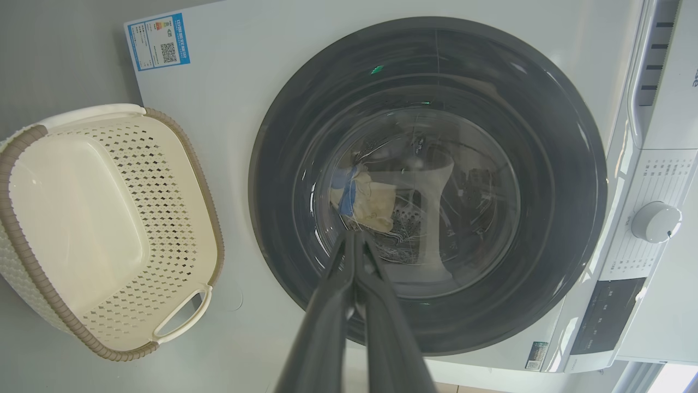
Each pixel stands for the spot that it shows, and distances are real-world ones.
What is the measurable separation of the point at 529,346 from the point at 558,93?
347 mm

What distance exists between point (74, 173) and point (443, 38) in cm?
46.2

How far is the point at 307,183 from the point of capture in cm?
36.7

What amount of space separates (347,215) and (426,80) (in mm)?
202

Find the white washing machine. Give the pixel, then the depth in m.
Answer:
(229, 97), 0.324 m

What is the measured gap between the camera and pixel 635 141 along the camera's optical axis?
261mm

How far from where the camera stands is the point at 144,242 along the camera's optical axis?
0.409 m

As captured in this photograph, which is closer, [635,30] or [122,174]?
[635,30]

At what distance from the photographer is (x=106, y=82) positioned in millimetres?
339

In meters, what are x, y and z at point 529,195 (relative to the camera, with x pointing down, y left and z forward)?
(0.008, -0.216, 0.315)

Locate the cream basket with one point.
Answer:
(82,218)

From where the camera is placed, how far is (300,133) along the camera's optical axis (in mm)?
329

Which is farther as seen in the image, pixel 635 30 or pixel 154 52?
pixel 154 52

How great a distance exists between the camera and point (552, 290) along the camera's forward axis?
33.5 cm

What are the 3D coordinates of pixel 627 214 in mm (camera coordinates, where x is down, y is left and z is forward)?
(31, -331, 301)

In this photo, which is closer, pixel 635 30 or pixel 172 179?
pixel 635 30

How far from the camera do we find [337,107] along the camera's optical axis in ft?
1.018

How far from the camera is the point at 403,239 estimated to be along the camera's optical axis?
38.4cm

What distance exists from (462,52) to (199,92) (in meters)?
0.309
